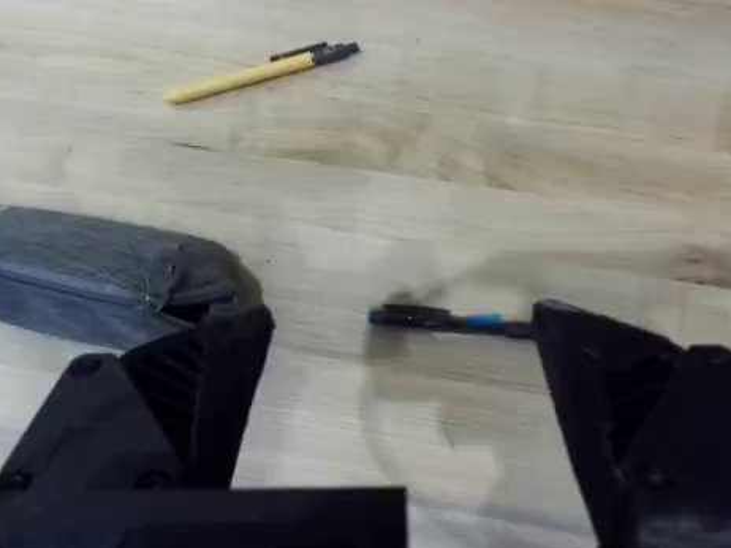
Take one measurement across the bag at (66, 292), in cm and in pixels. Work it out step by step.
Real size ≈ 8.2 cm
Opposite edges: (58, 336), (82, 215)
Apparent size = √((82 - 58)² + (336 - 215)²) = 123 px
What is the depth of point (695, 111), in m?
0.39
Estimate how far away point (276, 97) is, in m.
0.42
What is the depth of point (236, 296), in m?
0.40
